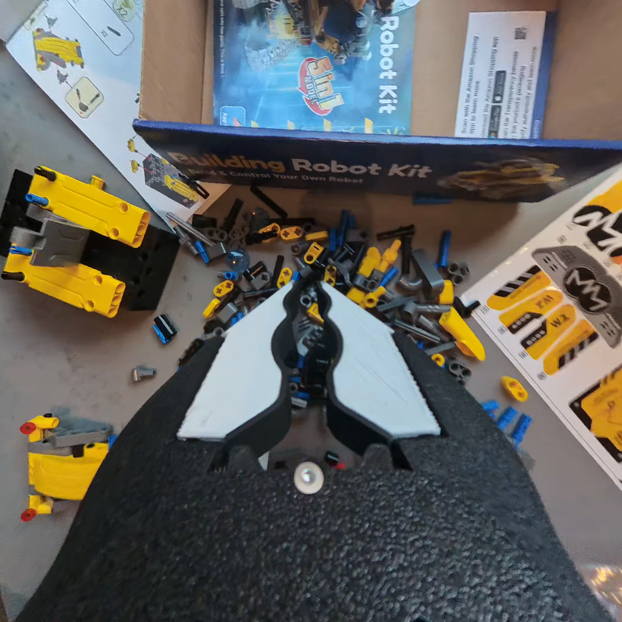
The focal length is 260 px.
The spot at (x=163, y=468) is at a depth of 0.057 m.
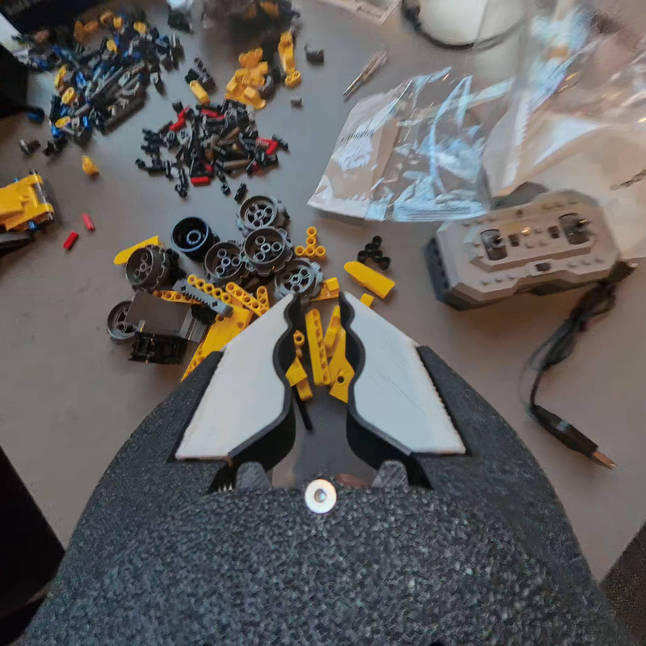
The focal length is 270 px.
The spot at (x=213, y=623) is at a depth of 0.038 m.
